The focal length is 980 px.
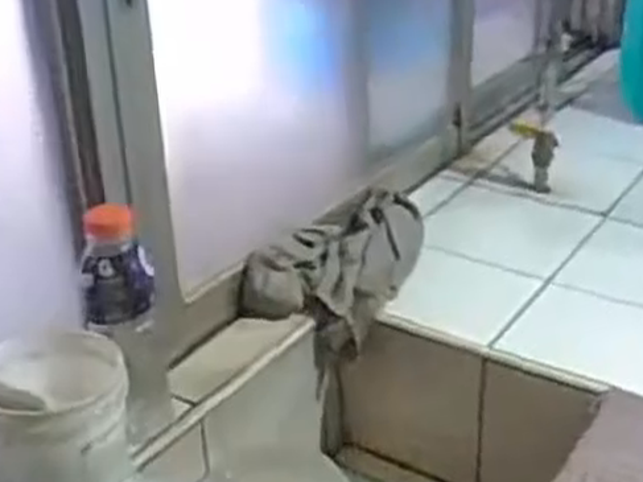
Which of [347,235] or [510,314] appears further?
[347,235]

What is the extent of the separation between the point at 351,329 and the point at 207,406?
188 mm

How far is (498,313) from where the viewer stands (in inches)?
41.63

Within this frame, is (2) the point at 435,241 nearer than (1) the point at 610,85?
Yes

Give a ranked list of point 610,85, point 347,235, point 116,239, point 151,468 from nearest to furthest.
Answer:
point 116,239 → point 151,468 → point 347,235 → point 610,85

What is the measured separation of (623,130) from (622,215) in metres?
0.237

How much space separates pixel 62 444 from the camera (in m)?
0.743

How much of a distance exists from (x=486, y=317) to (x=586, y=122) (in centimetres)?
48.3

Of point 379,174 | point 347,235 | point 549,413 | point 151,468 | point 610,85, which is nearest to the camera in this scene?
point 151,468

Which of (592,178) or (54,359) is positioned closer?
(54,359)

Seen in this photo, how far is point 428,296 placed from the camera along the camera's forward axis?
107.1cm

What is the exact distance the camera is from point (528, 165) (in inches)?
54.58

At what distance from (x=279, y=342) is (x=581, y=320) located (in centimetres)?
33.4

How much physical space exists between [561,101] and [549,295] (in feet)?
2.197

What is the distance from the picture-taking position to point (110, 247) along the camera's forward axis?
784 millimetres

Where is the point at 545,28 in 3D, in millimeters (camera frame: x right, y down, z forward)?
(412, -389, 1759)

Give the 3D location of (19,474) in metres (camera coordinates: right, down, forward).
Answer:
(-0.229, 0.177, 0.759)

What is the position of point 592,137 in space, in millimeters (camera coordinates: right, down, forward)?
(390, -148, 1385)

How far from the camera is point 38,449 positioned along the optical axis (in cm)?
74.5

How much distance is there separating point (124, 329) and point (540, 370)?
41.4 centimetres

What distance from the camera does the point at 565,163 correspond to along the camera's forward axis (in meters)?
1.347

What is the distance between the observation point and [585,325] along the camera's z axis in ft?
3.485

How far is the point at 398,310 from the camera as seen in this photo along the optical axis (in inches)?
41.20
